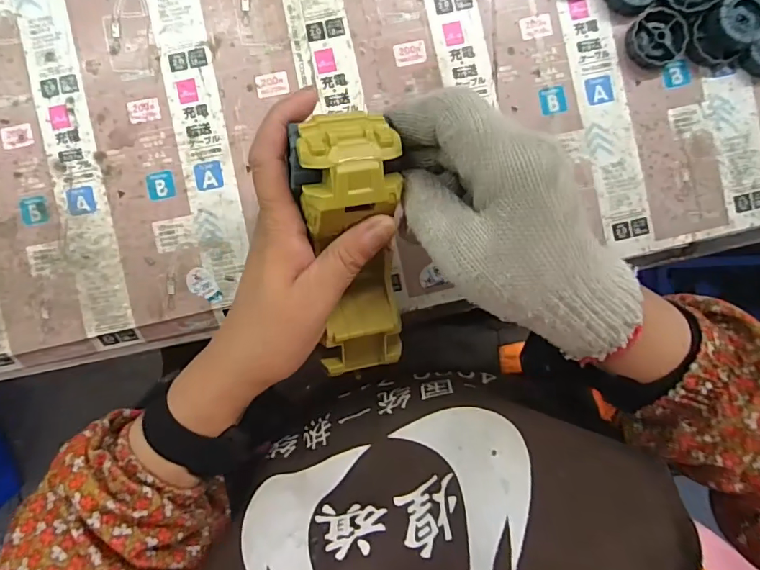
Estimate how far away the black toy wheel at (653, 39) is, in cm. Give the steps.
Edges: (624, 38), (689, 38)
Physical span ≈ 4.7 cm
Apparent span = 689 - 624 = 65 px
Focal length ≈ 480 px
Distance = focal length × physical span / apparent span = 480 × 4.7 / 65 = 34.7 cm
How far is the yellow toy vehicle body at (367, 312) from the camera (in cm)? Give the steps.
Edges: (346, 113), (346, 374)
Physical span ≈ 15.6 cm
Apparent span = 374 - 113 = 261 px
Distance = focal length × physical span / apparent span = 480 × 15.6 / 261 = 28.7 cm
